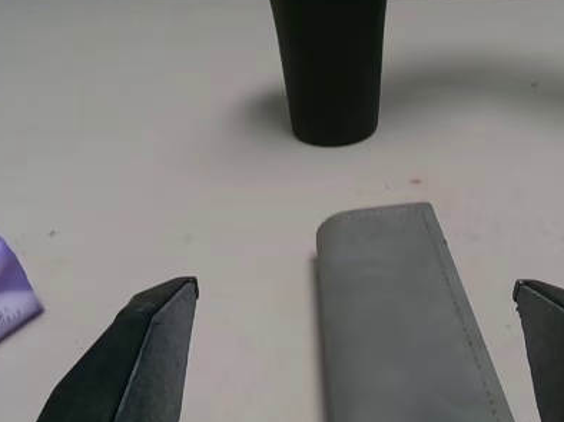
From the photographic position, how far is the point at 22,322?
0.850ft

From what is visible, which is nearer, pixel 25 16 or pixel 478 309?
pixel 478 309

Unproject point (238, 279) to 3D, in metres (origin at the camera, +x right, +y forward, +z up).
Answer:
(-0.021, 0.275, -0.034)

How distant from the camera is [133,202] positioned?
0.344 metres

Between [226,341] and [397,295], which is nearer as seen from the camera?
[397,295]

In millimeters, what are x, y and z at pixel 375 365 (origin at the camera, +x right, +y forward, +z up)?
(32, 186, -52)

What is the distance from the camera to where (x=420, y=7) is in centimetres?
61.5

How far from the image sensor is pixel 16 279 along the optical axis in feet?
0.819

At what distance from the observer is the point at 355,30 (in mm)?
328

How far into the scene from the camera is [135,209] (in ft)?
1.109

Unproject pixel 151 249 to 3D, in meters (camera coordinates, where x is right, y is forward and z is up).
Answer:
(-0.070, 0.303, -0.021)

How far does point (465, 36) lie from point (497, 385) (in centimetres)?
42.3

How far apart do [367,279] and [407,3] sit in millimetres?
500

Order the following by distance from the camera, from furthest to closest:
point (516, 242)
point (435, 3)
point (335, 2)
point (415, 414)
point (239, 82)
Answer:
point (435, 3) → point (239, 82) → point (335, 2) → point (516, 242) → point (415, 414)

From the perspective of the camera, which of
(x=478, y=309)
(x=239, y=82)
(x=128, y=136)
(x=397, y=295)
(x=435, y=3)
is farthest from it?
(x=435, y=3)

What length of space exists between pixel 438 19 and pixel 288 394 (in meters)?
0.478

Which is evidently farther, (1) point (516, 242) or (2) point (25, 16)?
(2) point (25, 16)

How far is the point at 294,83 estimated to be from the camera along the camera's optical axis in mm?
360

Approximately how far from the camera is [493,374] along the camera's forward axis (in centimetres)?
18.2

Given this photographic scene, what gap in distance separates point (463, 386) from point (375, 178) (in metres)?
0.180

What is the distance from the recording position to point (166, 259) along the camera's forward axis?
29.4 cm

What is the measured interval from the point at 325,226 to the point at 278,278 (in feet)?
0.118

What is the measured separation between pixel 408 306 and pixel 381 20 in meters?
0.203
